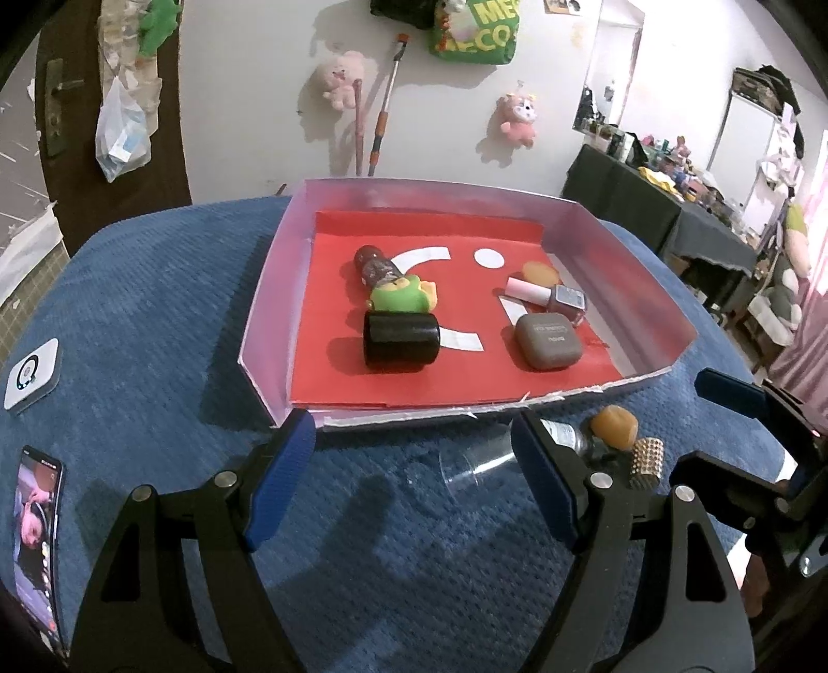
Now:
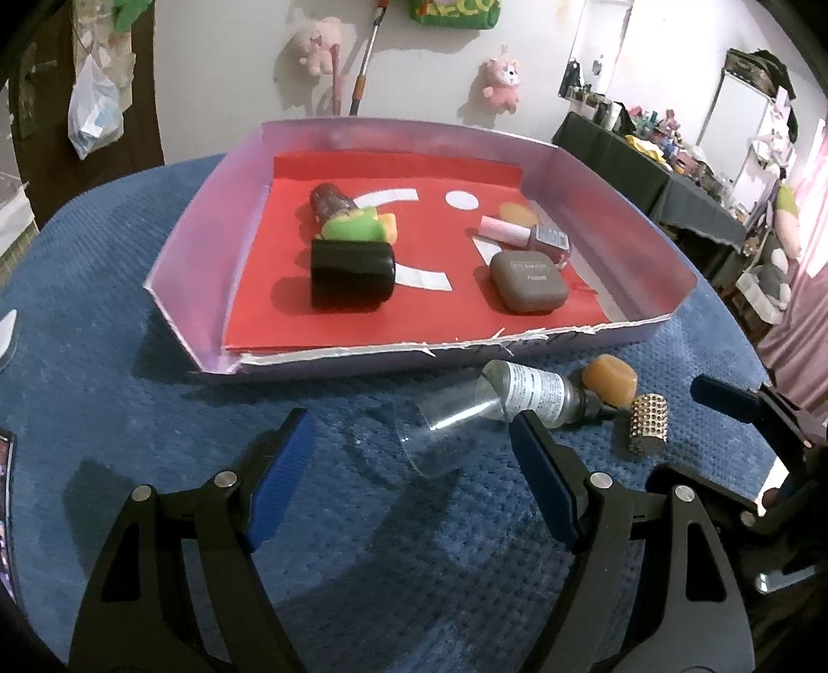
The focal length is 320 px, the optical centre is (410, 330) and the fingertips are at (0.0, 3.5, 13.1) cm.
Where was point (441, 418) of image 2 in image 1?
[476, 464]
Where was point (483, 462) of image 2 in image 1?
[509, 496]
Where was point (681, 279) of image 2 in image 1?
[684, 331]
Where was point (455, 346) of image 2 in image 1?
[492, 409]
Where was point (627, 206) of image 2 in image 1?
[638, 259]
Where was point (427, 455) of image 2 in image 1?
[465, 492]
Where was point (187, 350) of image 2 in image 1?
[267, 410]
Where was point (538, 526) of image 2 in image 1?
[551, 548]
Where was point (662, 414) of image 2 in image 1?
[658, 455]
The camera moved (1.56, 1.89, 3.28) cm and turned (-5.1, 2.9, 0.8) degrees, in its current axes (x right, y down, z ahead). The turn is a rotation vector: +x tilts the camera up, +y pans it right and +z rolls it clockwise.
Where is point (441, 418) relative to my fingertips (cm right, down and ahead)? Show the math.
Match in image 1: (476, 464)
Lens distortion: too large to triangulate
Depth ≈ 12.1 cm
Right of the camera = (x - centre x) * depth / focal length = (441 - 410) * 12.1 / 320 = 1.2 cm
Down from the camera = (y - centre y) * depth / focal length = (418 - 330) * 12.1 / 320 = 3.3 cm
Offset = (right, down, depth) - fingertips = (1.2, 3.3, 12.1) - (0.0, 3.5, 13.1) = (1.2, -0.2, -1.0) cm
Between the fingers? yes
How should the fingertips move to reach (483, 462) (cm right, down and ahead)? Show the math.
Match in image 1: (509, 496)
Lens distortion: too large to triangulate
Depth ≈ 13.5 cm
Right of the camera ≈ 3.3 cm
Down from the camera ≈ 6.0 cm
Offset = (right, down, depth) - fingertips = (3.3, 6.0, 13.5) - (0.0, 3.5, 13.1) = (3.3, 2.5, 0.4) cm
Between the fingers? no
